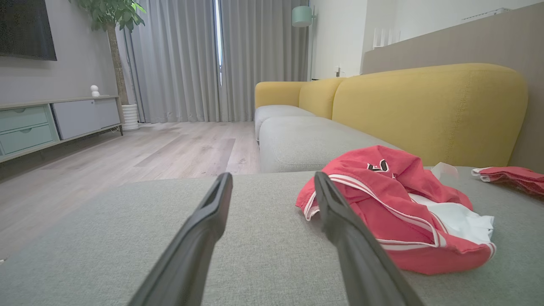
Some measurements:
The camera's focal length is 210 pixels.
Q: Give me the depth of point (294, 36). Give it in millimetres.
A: That's 3421 mm.
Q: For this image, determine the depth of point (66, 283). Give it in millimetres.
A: Depth: 219 mm.
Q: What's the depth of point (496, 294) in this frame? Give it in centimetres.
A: Close to 20.4 cm.
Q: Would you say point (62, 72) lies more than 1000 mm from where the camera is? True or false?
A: true
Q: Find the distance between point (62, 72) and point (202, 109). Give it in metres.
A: My estimate is 1.868 m.
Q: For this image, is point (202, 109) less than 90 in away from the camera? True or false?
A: false
